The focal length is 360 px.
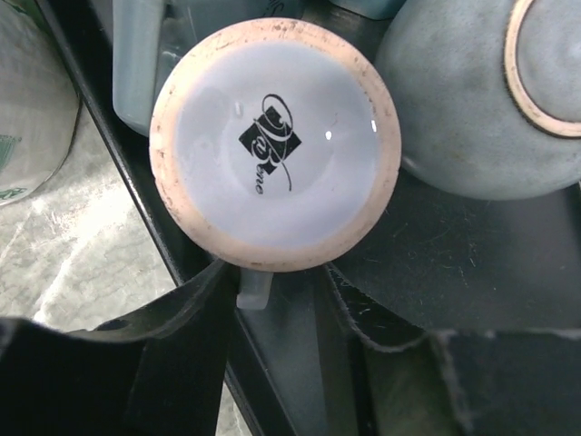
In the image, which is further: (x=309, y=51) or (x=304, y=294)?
(x=304, y=294)

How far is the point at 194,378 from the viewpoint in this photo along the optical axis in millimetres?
74

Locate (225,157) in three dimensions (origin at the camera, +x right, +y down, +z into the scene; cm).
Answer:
(-1.7, -1.7, 9.7)

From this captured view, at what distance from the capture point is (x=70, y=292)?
0.618 feet

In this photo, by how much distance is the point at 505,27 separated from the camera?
4.02 inches

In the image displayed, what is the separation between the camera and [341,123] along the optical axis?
95mm

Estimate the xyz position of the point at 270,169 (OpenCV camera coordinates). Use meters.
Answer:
(-0.005, -0.014, 0.097)

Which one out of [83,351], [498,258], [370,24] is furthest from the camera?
[498,258]

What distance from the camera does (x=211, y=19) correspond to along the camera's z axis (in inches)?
4.38

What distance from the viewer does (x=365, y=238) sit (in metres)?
0.20

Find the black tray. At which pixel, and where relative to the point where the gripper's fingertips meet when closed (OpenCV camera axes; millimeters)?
(454, 263), offset (101, 8, 55)

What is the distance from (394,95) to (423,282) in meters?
0.12

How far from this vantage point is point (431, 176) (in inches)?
5.58

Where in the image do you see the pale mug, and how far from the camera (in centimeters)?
(272, 141), 9.7 centimeters

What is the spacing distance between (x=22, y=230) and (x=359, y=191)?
0.18 meters

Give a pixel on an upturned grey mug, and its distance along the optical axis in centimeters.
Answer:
[481, 109], 11.0 centimeters

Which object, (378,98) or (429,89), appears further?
(429,89)

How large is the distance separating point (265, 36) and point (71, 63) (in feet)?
0.35

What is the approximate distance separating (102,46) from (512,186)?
0.19 metres

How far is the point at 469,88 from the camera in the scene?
0.358 ft
